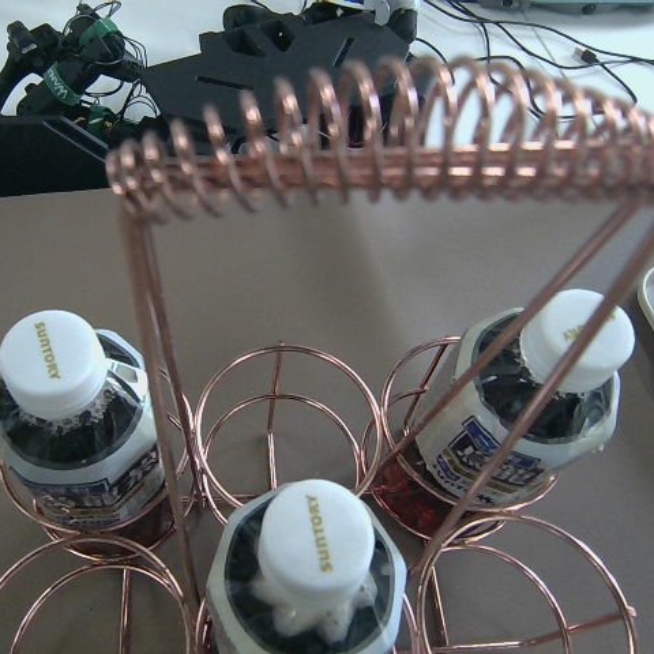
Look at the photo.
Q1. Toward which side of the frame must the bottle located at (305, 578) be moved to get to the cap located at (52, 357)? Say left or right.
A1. left

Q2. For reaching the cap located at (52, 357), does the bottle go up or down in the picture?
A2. up

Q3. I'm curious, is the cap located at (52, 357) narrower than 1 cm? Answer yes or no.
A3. no

